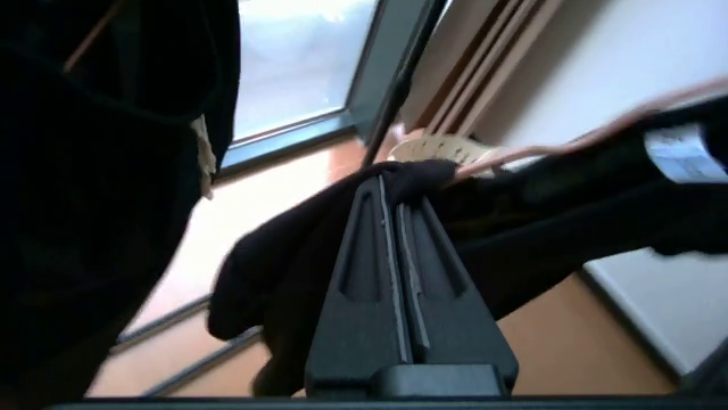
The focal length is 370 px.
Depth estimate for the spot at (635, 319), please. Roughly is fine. approx. 142 centimetres
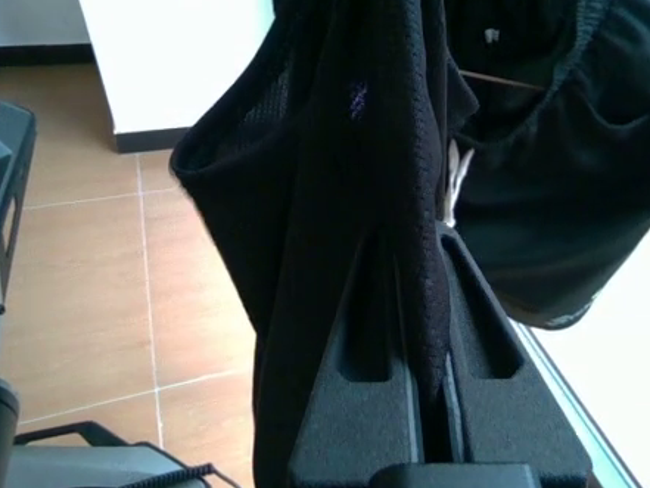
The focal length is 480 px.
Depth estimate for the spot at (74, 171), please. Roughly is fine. approx. 179 centimetres
